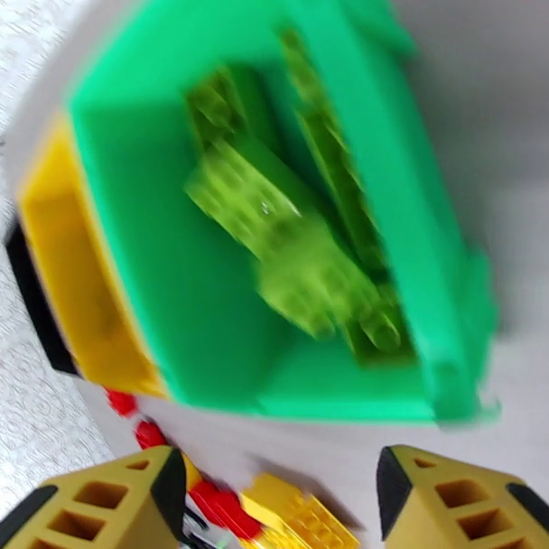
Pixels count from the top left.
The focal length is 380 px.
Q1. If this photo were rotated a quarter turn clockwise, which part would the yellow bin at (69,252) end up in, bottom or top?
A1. Top

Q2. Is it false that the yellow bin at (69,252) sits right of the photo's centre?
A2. Yes

